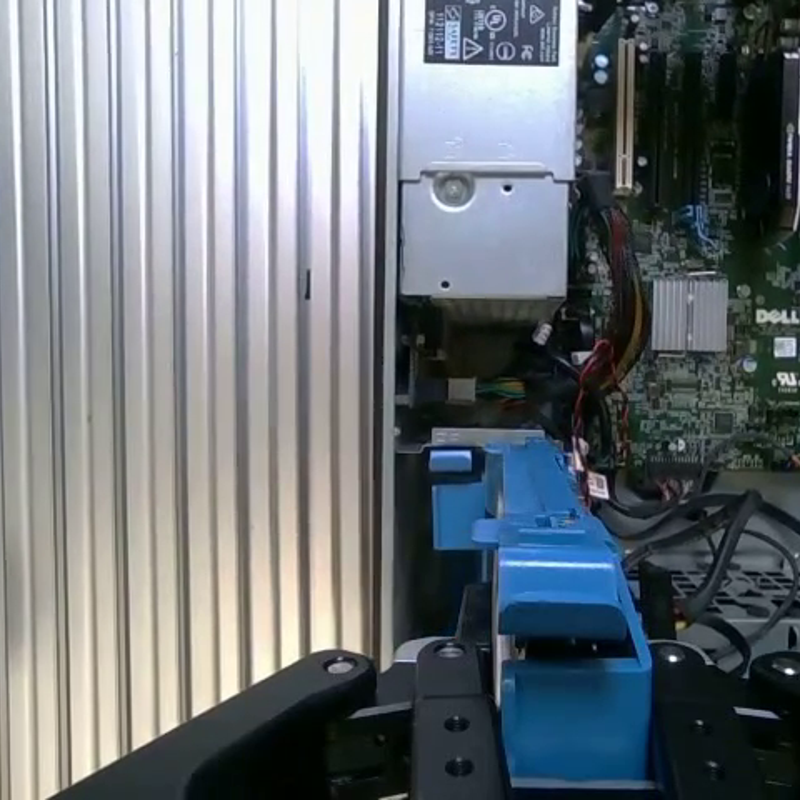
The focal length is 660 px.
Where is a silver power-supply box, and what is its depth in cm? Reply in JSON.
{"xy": [490, 67], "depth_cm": 24.3}
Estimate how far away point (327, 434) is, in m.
0.41
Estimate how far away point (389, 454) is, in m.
0.25
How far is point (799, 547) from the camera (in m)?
0.40
